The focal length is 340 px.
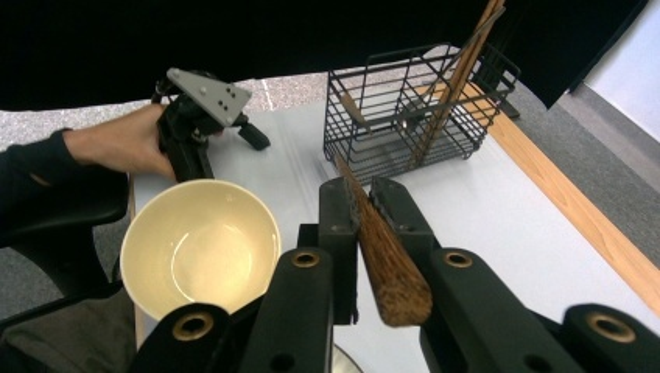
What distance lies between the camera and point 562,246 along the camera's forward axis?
1.339ft

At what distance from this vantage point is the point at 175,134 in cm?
34.0

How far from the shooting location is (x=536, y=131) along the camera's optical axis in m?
1.527

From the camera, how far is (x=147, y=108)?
362 mm

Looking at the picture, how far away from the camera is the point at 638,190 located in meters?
1.354

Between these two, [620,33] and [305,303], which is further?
[620,33]

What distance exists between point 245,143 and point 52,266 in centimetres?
32.2

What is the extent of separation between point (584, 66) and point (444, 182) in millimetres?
1104

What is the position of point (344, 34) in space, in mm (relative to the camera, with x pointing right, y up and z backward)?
(62, 566, -1256)

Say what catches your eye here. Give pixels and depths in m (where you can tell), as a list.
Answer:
- wire basket (405, 109)
- wooden utensil (380, 249)
- cream bowl (198, 246): 0.318 m

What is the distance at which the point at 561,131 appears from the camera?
1.540 metres

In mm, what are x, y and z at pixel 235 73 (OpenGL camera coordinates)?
(-330, 404, -1206)

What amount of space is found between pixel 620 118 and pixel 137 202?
1948mm

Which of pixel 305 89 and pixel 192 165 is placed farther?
pixel 305 89

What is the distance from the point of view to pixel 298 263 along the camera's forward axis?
71 mm

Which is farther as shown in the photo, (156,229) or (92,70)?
(92,70)

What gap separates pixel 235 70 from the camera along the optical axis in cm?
119.8

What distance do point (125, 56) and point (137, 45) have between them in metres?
0.052
